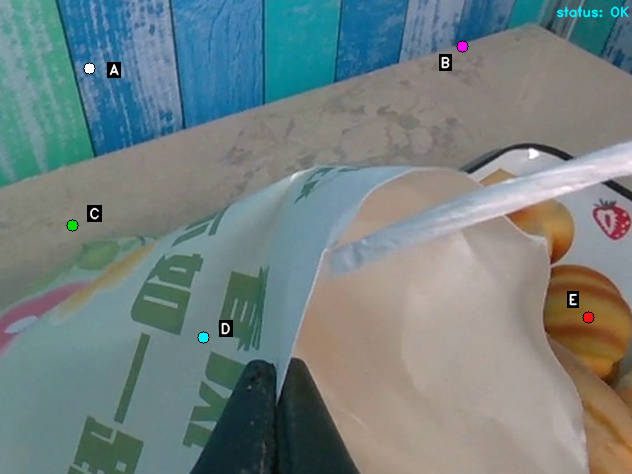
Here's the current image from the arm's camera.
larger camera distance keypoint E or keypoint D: keypoint E
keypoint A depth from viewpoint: 47.0 cm
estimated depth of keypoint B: 70.0 cm
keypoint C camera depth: 44.9 cm
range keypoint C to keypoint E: 38.6 cm
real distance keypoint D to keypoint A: 41.5 cm
